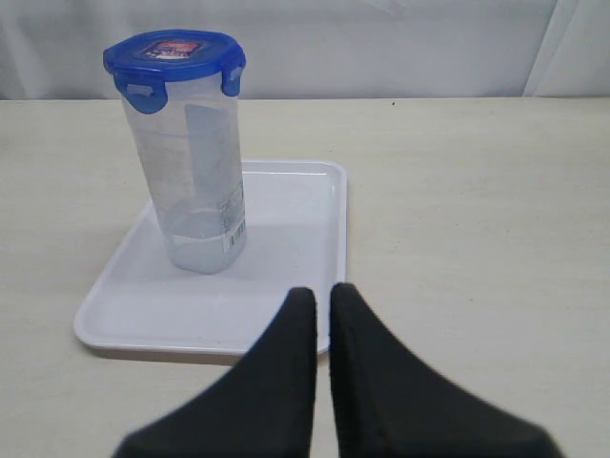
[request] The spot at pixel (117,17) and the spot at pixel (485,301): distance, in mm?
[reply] 597
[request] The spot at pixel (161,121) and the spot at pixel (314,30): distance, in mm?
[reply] 428
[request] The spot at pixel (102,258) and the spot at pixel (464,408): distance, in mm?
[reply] 407
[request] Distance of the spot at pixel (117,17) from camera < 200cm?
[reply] yep
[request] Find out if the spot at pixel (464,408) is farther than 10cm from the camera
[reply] nope
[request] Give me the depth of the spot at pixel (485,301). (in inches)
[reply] 14.6
